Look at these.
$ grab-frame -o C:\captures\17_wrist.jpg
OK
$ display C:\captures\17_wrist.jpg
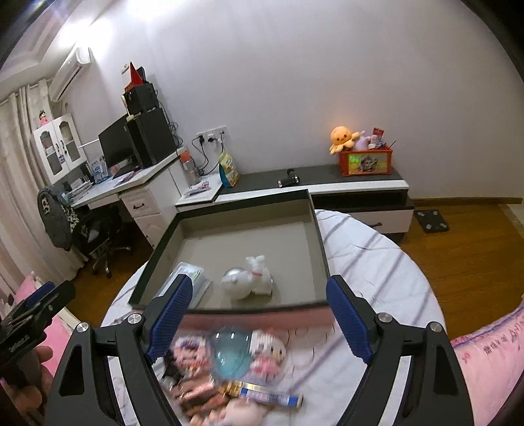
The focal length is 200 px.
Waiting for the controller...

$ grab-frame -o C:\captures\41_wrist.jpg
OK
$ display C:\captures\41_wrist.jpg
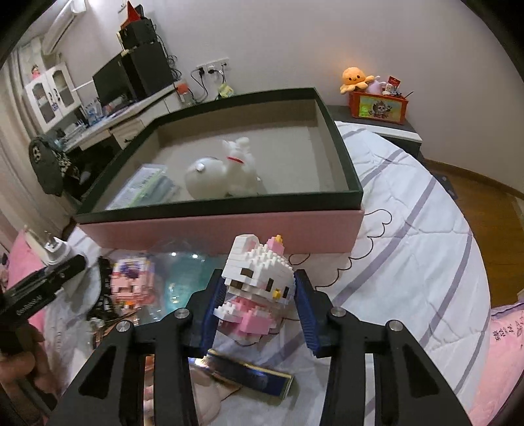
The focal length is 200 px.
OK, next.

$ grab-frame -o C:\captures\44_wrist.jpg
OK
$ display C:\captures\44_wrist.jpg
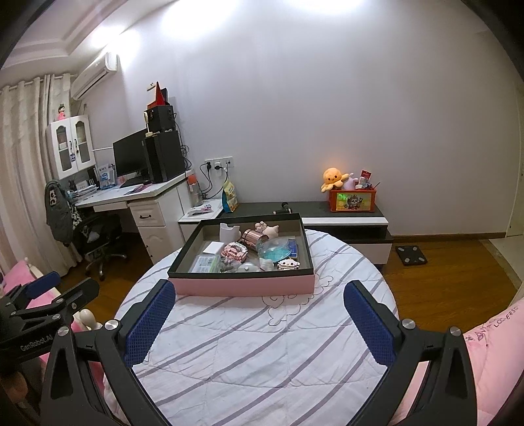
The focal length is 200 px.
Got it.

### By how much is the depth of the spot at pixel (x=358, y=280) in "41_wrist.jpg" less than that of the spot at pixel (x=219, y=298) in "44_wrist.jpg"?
0.241 m

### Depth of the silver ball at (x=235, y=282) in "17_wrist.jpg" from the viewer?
roughly 0.242 m

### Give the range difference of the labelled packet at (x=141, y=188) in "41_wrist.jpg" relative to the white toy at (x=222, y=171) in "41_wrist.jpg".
roughly 0.031 m

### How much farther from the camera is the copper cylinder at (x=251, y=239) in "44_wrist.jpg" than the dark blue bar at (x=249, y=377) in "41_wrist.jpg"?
0.389 m

